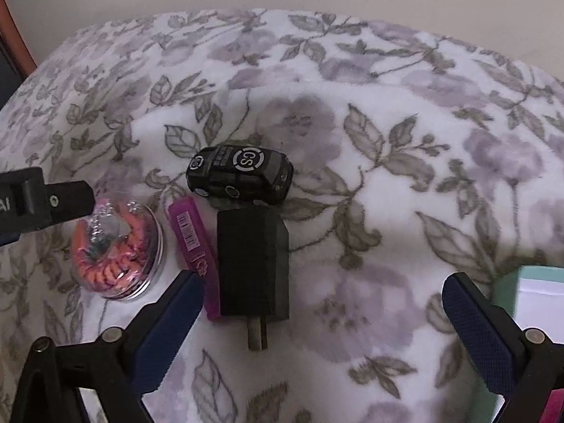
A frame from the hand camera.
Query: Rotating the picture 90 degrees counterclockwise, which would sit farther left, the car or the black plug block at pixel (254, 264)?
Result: the car
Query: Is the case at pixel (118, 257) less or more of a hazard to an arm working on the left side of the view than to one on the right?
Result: more
